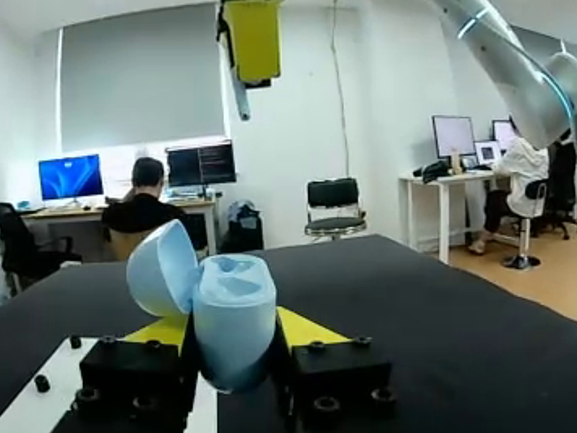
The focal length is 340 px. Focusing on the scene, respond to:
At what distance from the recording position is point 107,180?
2.62m

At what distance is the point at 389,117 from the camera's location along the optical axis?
265.9 centimetres

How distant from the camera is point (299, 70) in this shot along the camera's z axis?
2726 mm

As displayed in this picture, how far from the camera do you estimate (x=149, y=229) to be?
1.57 metres

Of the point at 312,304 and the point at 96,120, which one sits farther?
the point at 96,120

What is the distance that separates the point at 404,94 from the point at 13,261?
3.23m

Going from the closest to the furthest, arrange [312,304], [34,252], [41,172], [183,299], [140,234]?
[183,299], [312,304], [140,234], [34,252], [41,172]

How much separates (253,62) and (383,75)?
111.31 inches

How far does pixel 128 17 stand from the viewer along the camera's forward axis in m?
2.49

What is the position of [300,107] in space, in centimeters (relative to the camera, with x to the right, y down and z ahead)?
(11.6, -90.0, 275.6)

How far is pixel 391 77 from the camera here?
2634 mm

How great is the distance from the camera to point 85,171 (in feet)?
8.00

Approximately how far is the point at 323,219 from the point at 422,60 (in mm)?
1787

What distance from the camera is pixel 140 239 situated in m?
1.56

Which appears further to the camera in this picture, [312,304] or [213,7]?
[213,7]

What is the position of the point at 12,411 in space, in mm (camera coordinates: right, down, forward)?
(-192, 154, 159)

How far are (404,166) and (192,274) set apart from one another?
2820 mm

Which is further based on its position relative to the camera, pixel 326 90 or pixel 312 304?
pixel 326 90

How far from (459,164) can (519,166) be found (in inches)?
19.24

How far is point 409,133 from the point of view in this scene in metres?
2.70

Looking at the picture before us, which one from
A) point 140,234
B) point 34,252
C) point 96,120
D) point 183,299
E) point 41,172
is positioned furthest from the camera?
point 96,120

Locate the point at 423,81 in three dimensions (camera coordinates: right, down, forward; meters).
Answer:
(1.233, -1.134, 2.682)

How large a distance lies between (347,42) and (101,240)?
2.72 metres
